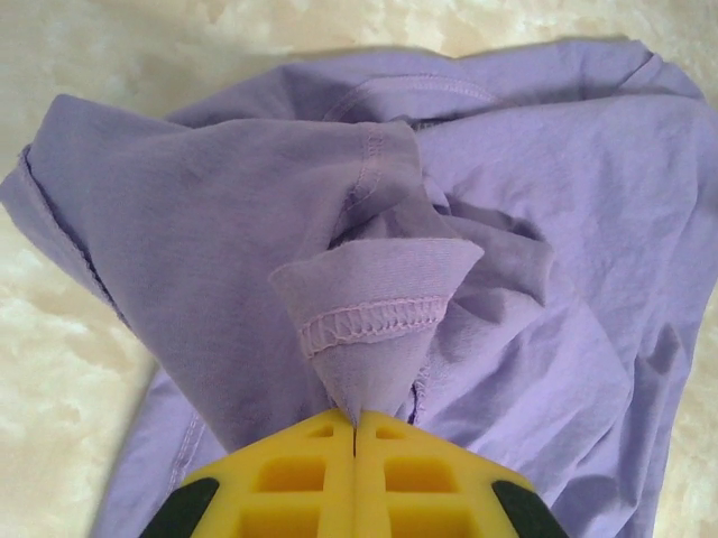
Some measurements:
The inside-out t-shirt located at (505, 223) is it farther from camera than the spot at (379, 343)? Yes.
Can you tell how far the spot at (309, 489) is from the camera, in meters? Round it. Roughly 0.07 m.
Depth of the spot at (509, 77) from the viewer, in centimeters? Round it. Roughly 29 cm.
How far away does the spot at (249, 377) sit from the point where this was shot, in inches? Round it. Roughly 5 in.
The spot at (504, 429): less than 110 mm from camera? No.
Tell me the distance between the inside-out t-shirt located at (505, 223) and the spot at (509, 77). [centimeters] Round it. Roughly 10 cm.
